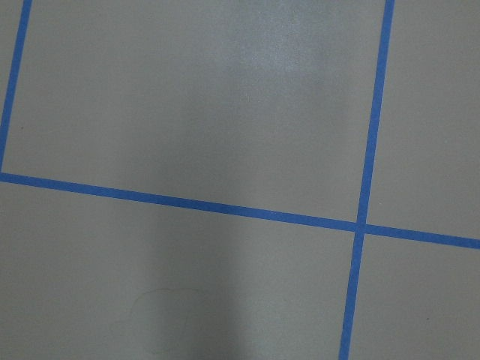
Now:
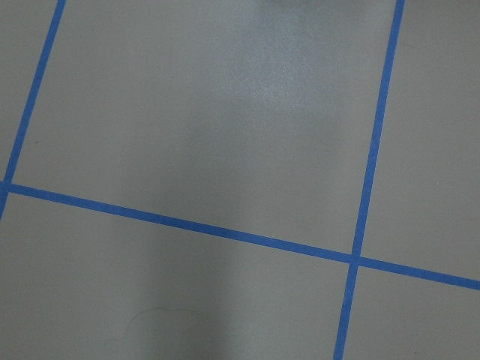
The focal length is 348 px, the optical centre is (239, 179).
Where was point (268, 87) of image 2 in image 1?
[258, 51]
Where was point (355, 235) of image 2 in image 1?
[360, 202]
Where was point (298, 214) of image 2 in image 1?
[298, 184]
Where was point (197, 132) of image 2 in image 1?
[187, 105]
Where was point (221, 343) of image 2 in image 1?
[227, 320]
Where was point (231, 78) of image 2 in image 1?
[218, 44]
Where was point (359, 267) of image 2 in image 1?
[365, 235]
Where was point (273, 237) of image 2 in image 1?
[273, 209]
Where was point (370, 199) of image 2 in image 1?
[374, 163]
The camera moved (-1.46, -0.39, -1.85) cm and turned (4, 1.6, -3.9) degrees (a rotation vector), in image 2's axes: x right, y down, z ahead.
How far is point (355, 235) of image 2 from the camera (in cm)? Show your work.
Match in image 1: (360, 202)
Lens distortion: small
Without the rotation = (360, 202) rotated by (-4, -1.6, 3.9) degrees = (347, 234)
Shift in x = 347 - 355 = -8 px, too small to triangulate
Depth by eye ≈ 39.2 cm
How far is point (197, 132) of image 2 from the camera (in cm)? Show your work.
Match in image 1: (187, 105)
Lens distortion: small
Without the rotation = (187, 105) rotated by (-4, -1.6, 3.9) degrees = (182, 126)
Shift in x = 182 - 197 = -15 px
Pixels from centre = 182 - 239 = -57 px
Depth = (focal length × move right - pixels from centre × move ahead) / shift = (348 × (-1.46) - (-57) × (-1.85)) / (-15) = (-508.08 - 105.45) / (-15) = -613.53 / (-15) = 40.9 cm
